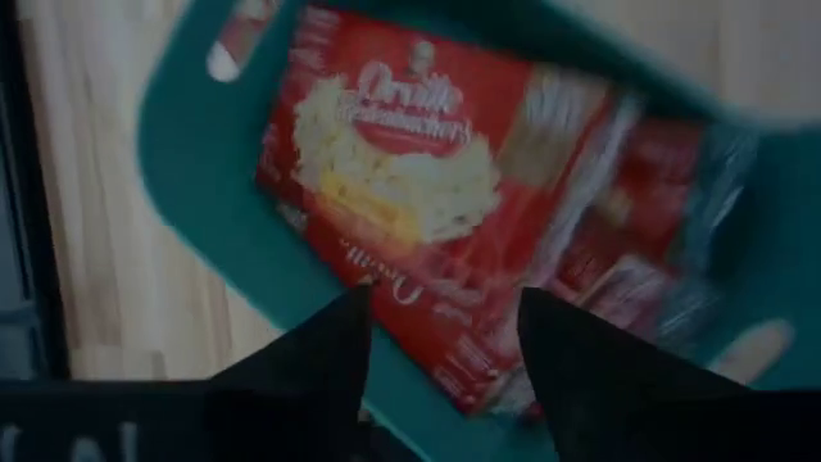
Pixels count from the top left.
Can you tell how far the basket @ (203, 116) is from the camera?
20.7 cm
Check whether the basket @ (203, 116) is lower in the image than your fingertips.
no
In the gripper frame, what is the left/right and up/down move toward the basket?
11.6 cm left, 4.1 cm up
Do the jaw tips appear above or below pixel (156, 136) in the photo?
below
